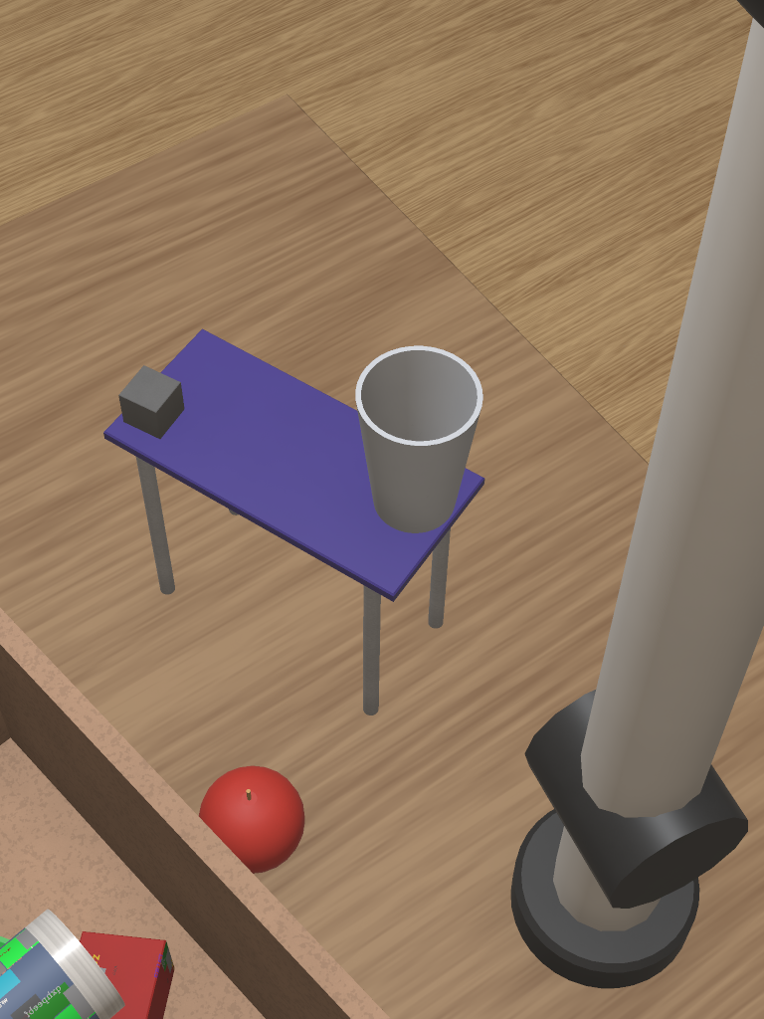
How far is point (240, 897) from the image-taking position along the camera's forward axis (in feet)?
2.75

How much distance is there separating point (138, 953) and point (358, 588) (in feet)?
1.02

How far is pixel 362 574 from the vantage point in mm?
945

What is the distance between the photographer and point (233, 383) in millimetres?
1023

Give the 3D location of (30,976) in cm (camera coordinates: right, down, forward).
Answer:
(-17.9, 23.8, 85.4)

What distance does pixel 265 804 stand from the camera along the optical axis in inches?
38.86

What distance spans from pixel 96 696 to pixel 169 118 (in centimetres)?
168.6

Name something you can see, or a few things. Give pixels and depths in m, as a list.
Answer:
- cube [151, 402]: 0.981 m

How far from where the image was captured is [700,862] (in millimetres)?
881

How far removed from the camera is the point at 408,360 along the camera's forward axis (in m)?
0.92

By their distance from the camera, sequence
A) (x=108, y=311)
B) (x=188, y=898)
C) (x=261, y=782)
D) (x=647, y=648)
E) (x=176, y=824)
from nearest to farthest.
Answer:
(x=647, y=648)
(x=176, y=824)
(x=188, y=898)
(x=261, y=782)
(x=108, y=311)

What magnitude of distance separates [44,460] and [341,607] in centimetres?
24.7

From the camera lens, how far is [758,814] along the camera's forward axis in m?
1.05

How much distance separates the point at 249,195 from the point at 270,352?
167 millimetres

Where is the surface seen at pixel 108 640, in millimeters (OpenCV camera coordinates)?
(-182, 87, 1116)

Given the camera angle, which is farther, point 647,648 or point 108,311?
point 108,311

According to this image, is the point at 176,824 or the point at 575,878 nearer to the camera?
the point at 176,824

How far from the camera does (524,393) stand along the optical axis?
1240 millimetres
